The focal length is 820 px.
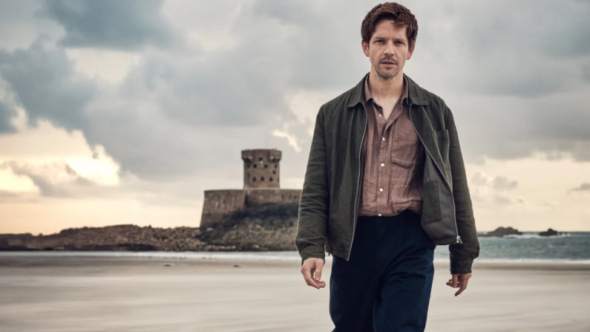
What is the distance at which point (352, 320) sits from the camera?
119 inches

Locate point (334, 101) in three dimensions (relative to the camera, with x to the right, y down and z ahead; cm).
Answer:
(15, -25, 320)

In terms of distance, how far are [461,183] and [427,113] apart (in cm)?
29

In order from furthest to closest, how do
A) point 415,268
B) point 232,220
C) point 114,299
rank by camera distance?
point 232,220 > point 114,299 > point 415,268

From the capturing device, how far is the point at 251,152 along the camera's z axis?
188 ft

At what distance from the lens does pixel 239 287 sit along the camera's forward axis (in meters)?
11.7

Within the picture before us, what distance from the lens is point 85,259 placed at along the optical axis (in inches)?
1107

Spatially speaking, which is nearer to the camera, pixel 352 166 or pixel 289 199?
pixel 352 166

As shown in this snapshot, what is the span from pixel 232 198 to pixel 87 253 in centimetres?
1682

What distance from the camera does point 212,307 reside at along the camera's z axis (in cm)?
838

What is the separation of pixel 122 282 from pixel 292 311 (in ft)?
18.8

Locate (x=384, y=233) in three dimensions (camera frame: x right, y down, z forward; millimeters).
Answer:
(317, 240, 2936)

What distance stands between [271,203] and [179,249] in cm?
736

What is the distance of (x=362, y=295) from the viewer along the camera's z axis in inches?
118

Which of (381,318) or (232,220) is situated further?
(232,220)

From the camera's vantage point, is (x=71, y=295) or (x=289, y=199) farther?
(x=289, y=199)

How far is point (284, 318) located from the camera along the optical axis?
7324mm

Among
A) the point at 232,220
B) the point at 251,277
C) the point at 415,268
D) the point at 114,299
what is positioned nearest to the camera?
the point at 415,268

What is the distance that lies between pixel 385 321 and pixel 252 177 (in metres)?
54.2

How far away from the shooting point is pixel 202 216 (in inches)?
2292

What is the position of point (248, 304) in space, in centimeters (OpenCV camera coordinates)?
(-49, 147, 873)

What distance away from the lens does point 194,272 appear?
1692 cm

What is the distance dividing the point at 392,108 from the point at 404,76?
154mm
